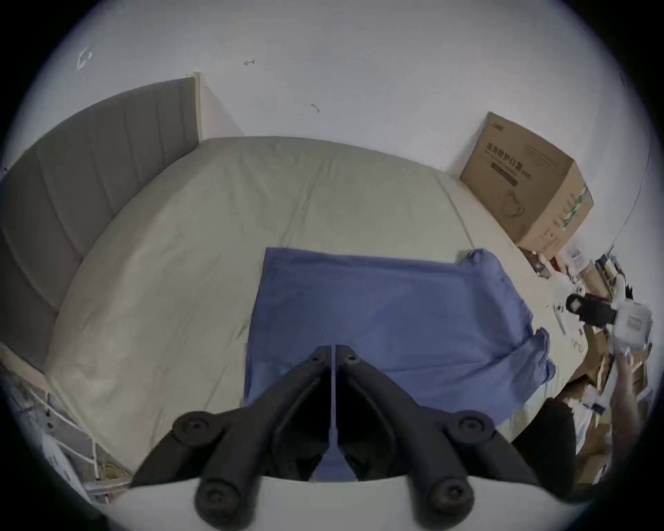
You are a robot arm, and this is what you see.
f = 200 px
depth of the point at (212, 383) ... 18 cm
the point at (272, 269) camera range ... 31 cm
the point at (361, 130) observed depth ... 83 cm
